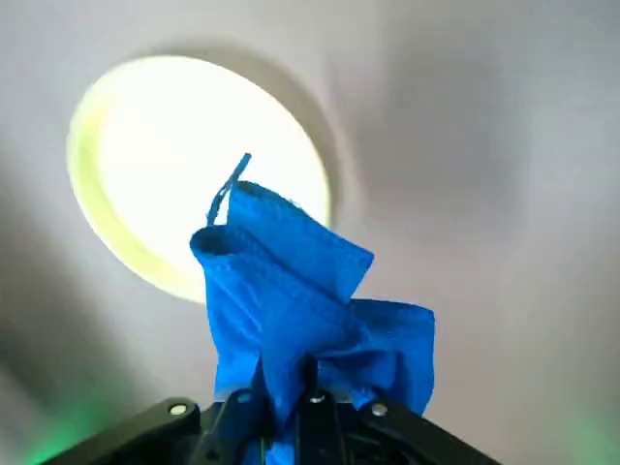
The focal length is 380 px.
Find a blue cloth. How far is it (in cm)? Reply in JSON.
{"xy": [283, 276], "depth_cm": 11.9}
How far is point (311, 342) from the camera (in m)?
0.12
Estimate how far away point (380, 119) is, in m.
0.24
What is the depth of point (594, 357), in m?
0.32
